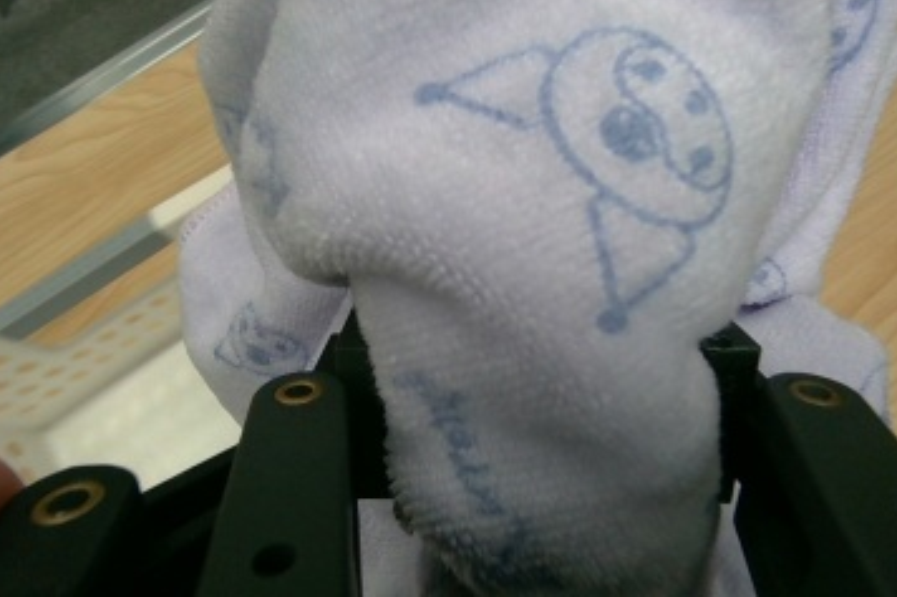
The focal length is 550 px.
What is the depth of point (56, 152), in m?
0.332
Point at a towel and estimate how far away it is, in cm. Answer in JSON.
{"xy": [545, 172], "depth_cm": 5.9}
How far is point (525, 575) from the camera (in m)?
0.070
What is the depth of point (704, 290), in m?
0.064
